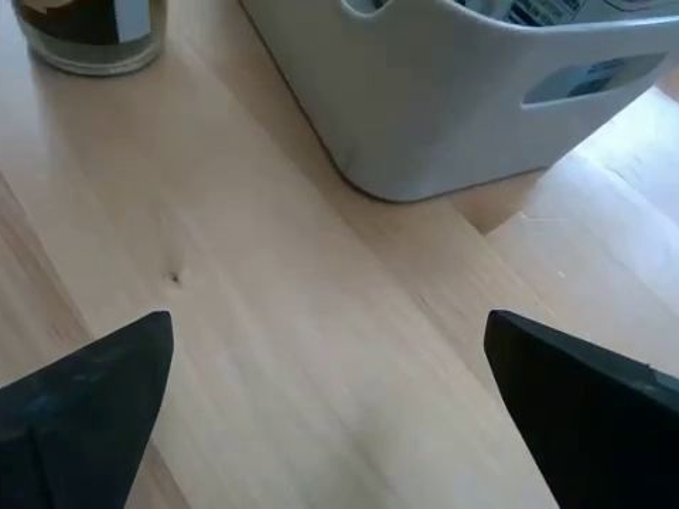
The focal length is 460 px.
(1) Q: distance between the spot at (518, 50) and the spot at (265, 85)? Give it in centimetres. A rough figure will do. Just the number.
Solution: 12
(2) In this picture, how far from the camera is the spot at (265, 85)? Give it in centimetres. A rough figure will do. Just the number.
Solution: 20
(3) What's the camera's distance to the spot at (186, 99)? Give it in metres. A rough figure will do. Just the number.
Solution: 0.18
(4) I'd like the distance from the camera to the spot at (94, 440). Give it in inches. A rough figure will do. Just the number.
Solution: 3
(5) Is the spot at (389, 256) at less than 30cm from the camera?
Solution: yes
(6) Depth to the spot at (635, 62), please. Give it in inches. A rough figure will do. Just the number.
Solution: 6
